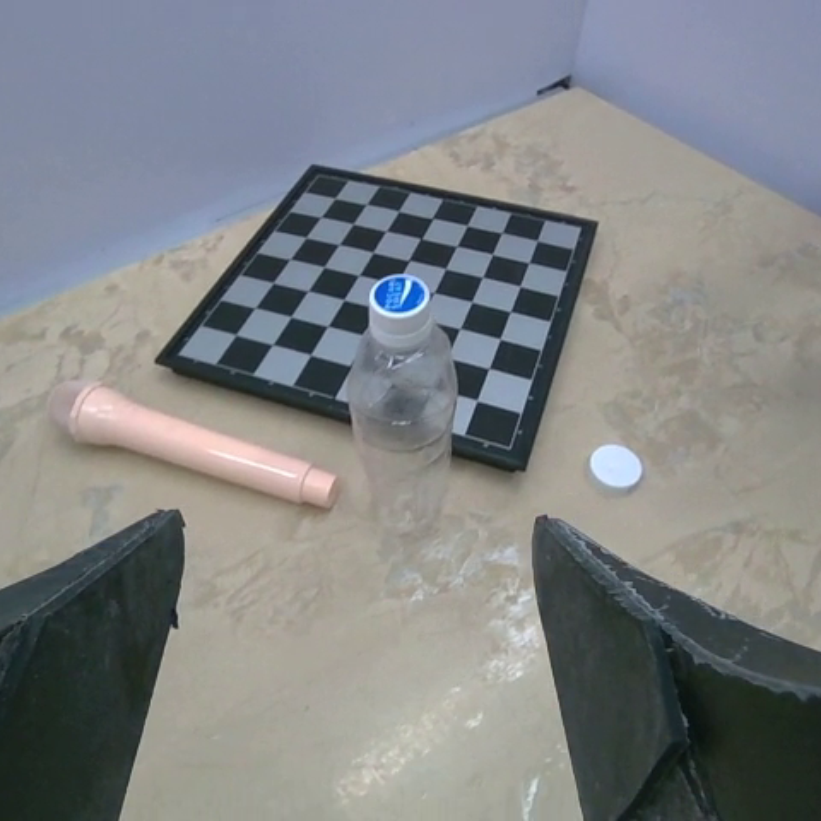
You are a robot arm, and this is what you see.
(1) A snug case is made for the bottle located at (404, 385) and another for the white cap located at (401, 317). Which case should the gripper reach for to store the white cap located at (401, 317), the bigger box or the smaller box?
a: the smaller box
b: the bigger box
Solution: a
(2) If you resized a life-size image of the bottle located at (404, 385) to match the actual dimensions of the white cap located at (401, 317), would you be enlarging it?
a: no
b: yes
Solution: a
